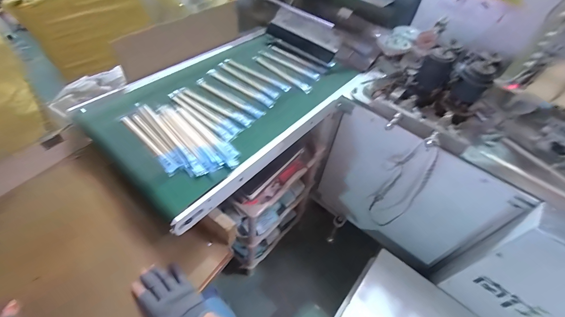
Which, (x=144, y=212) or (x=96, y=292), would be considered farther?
(x=144, y=212)

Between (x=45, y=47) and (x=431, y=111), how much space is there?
4.232 ft

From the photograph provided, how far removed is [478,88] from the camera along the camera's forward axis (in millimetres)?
667

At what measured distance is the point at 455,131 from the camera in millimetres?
692

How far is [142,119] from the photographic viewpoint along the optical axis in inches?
24.79

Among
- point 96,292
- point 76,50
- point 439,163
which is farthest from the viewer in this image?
point 76,50

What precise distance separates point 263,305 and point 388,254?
452 mm

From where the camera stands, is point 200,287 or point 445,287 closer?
point 200,287

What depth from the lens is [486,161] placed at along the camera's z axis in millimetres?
634

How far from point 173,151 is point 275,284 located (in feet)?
2.45

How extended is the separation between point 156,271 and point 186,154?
22.7 centimetres

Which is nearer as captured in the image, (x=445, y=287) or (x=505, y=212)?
(x=505, y=212)

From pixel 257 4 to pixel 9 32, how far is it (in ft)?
6.07

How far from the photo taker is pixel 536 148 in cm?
70.1

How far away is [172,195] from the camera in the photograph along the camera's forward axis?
1.709 ft

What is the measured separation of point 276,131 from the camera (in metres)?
0.65

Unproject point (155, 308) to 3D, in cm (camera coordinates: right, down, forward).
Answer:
(-21.9, 25.6, 46.1)

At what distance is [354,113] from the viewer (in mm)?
781

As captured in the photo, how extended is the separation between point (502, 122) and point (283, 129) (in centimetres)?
57.2

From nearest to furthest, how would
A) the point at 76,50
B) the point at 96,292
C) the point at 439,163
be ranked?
1. the point at 96,292
2. the point at 439,163
3. the point at 76,50

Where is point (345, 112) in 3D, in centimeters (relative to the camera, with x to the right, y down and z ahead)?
(18.1, -13.3, 79.5)

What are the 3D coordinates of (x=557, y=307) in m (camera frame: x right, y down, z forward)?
(0.621, 0.337, 0.641)

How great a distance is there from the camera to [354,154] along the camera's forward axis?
896mm
